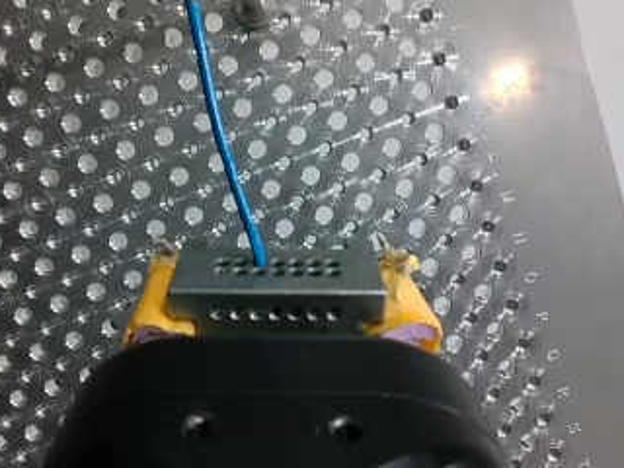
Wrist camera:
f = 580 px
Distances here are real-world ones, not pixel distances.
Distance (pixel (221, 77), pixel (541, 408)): 224 mm
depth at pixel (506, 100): 274 mm
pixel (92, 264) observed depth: 285 mm
